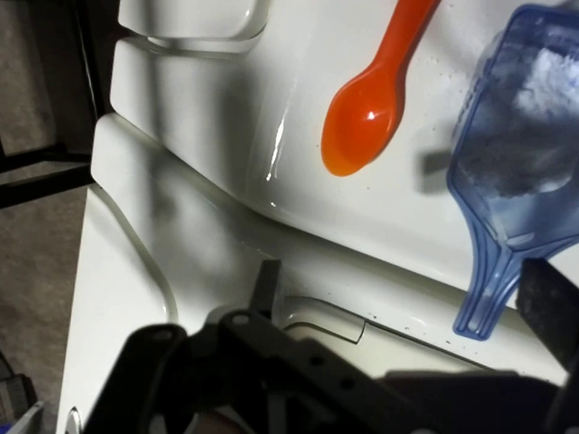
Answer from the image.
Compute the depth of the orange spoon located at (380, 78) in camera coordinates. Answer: I'd estimate 20.8 cm.
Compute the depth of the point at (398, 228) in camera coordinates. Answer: I'd estimate 24.9 cm.
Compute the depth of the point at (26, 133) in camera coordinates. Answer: I'd estimate 136.4 cm.
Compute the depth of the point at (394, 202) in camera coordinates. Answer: I'd estimate 24.3 cm.
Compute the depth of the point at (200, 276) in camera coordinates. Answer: I'd estimate 30.1 cm.
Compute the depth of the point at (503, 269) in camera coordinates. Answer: I'd estimate 17.5 cm.
